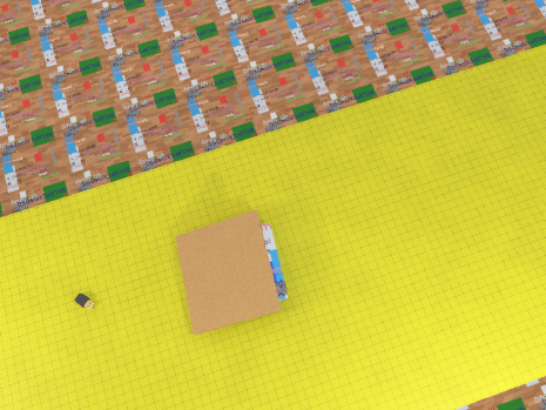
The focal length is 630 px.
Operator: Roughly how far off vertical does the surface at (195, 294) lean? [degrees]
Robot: 75 degrees.
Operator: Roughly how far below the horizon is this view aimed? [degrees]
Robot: 69 degrees.
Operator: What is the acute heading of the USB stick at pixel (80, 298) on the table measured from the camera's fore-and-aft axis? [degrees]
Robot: 56 degrees.
